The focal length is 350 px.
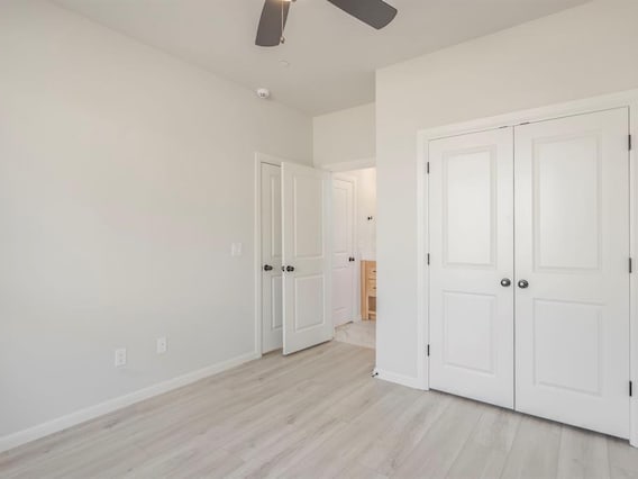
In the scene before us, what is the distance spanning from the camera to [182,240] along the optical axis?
9.66 ft

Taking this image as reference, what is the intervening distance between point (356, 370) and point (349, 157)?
2.31 m

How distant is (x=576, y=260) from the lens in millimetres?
2276

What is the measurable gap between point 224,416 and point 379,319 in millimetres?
1475

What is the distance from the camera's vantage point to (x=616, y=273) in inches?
84.9

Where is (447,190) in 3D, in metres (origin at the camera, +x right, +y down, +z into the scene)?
(1.01, -0.38, 2.75)

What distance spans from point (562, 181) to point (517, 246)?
0.50m

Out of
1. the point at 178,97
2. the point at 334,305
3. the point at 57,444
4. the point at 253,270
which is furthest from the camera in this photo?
the point at 334,305

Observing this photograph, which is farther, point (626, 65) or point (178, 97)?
point (178, 97)

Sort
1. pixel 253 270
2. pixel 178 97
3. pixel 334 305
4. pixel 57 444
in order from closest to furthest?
pixel 57 444
pixel 178 97
pixel 253 270
pixel 334 305

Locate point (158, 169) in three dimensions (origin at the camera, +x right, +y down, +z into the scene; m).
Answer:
(-1.29, -0.56, 2.79)

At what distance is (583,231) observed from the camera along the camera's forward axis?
2247mm

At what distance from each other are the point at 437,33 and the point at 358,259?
10.9 feet

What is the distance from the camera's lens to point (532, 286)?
2.42 meters

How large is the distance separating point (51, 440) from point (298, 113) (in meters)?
3.67

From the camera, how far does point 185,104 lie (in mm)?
2981

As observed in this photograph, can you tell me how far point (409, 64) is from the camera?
2.94 m

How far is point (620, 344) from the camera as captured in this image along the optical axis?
7.03ft

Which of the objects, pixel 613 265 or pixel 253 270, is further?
pixel 253 270

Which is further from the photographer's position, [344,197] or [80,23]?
[344,197]

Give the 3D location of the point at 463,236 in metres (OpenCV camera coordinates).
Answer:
(1.10, -0.02, 2.69)

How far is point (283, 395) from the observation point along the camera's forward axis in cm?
274

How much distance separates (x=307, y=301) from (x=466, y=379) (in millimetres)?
1791
